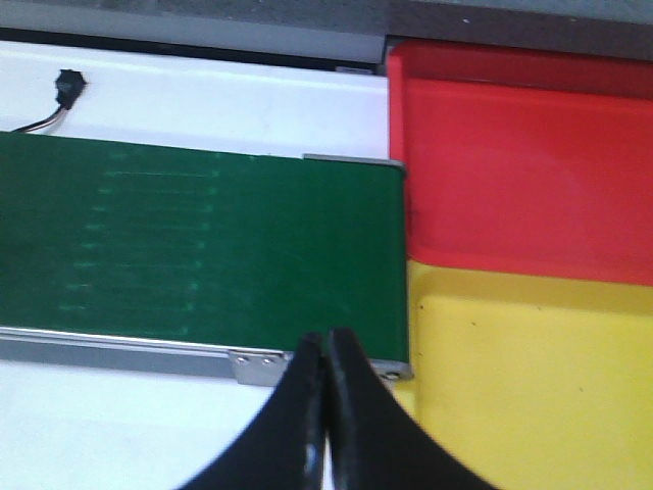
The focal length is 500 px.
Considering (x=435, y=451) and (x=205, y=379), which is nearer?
(x=435, y=451)

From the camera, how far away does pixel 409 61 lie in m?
0.51

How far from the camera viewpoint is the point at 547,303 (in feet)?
1.29

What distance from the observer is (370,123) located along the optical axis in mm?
492

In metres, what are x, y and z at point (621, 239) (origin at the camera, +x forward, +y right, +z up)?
(0.432, 0.254, -0.005)

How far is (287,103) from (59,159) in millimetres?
219

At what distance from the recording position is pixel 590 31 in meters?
0.45

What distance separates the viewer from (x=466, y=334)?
383 millimetres

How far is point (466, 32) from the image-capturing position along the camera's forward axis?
1.522 feet

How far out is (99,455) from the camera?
0.33m

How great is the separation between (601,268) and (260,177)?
0.867ft

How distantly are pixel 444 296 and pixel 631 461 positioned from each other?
0.536 feet

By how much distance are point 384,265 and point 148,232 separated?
0.16 m

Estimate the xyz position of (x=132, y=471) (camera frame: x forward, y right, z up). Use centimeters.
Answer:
(32.8, -12.4, -15.4)

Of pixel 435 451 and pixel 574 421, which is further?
pixel 574 421

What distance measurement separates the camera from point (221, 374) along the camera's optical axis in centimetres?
36.3

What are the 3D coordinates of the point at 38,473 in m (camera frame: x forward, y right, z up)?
(0.324, -0.183, -0.154)

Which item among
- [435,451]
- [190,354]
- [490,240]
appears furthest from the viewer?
[490,240]

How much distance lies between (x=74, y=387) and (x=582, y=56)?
52.3 cm

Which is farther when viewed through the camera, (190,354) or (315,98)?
(315,98)

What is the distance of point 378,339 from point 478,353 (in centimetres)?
10.8

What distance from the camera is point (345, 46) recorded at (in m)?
0.51

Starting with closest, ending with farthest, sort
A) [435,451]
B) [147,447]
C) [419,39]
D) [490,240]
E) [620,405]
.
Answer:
[435,451]
[147,447]
[620,405]
[490,240]
[419,39]
